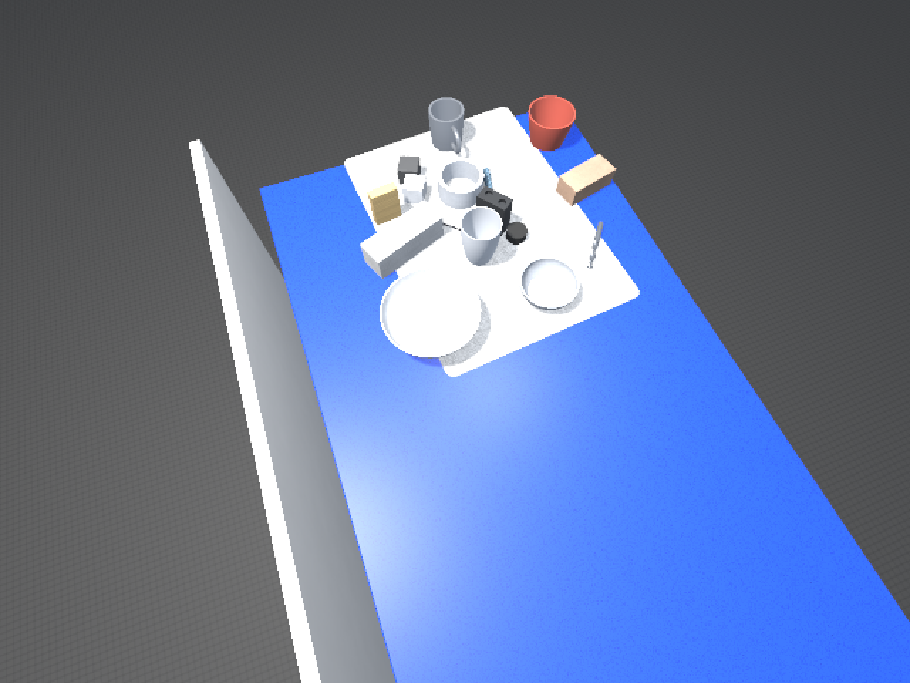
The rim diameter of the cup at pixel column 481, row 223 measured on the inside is 7.0 centimeters.
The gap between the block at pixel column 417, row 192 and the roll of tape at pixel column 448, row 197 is 2.4 centimeters.
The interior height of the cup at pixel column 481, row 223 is 9.4 centimeters.
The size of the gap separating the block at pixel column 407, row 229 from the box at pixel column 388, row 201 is 3.9 centimeters.
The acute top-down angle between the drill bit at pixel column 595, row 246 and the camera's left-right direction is 72 degrees.
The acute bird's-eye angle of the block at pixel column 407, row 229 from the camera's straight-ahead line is 48 degrees.
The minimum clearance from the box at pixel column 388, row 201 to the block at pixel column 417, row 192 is 2.0 centimeters.
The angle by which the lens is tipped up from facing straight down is 25 degrees.
